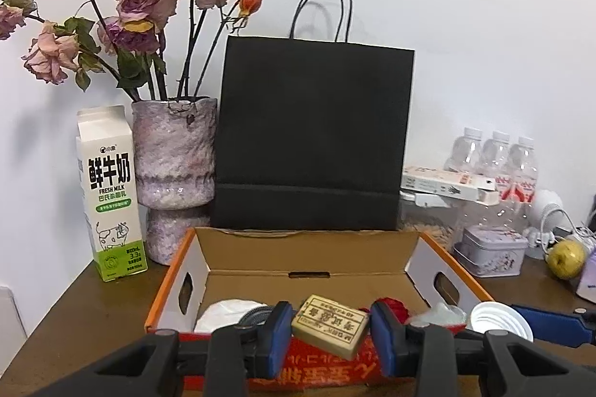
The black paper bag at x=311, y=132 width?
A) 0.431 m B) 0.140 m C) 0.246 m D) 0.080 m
C) 0.246 m
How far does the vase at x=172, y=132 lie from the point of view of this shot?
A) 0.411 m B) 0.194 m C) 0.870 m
A) 0.411 m
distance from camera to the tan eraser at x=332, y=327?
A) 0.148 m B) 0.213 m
A) 0.148 m
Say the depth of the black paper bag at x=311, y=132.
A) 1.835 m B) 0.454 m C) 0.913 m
B) 0.454 m
